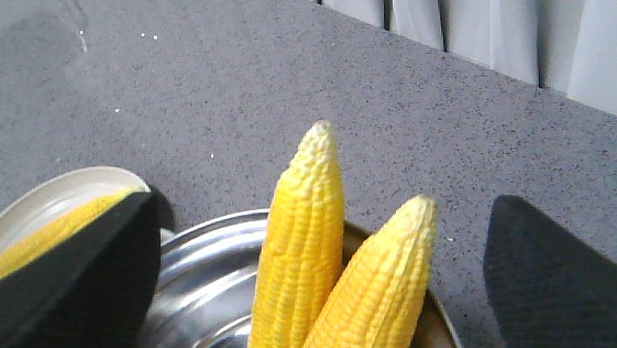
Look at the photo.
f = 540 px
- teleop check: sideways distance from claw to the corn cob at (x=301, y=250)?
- left 1.2 cm
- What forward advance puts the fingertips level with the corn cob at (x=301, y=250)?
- 13.2 cm
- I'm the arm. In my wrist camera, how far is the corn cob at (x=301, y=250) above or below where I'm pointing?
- down 10.3 cm
